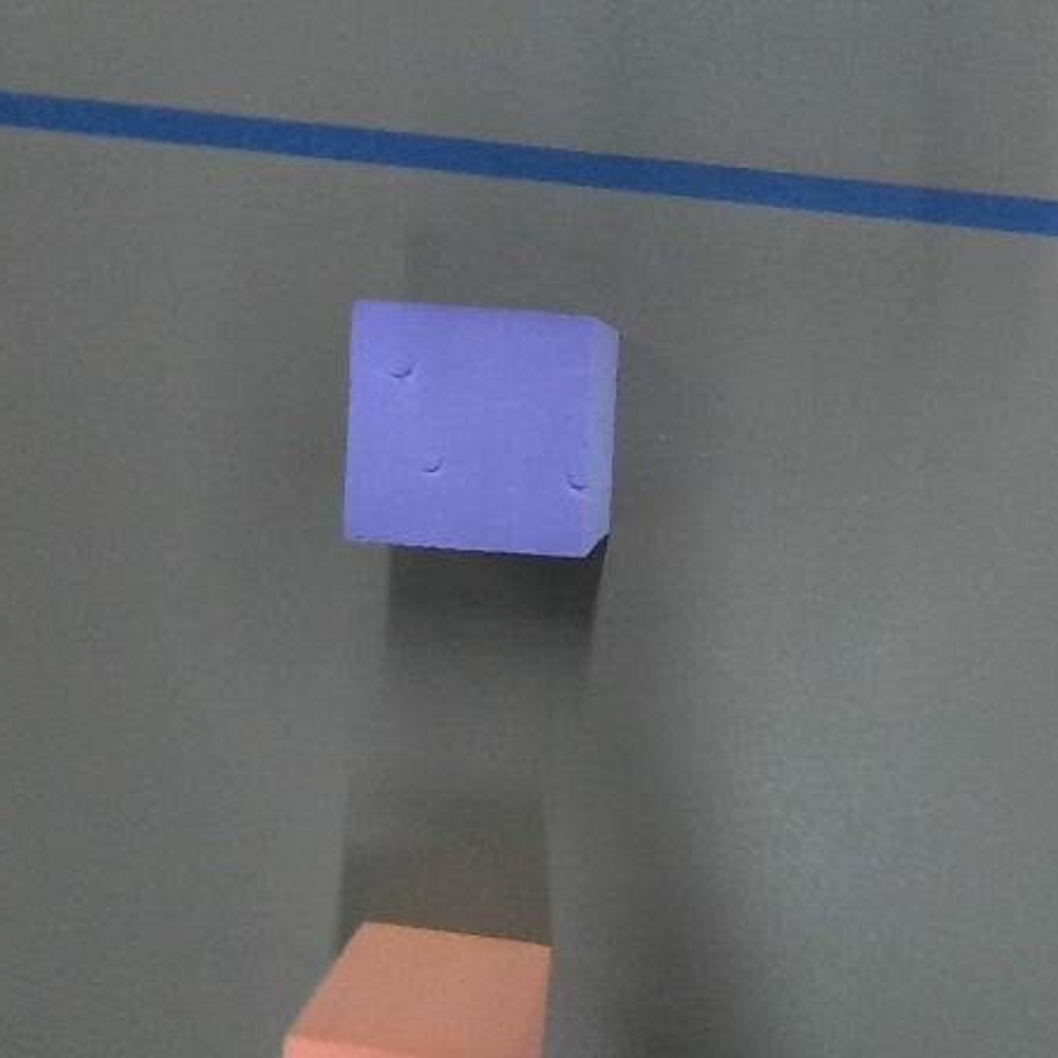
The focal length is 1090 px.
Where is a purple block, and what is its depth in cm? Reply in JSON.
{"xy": [480, 442], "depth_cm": 27.1}
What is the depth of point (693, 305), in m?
0.327
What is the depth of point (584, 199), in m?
0.325
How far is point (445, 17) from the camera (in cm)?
32.1
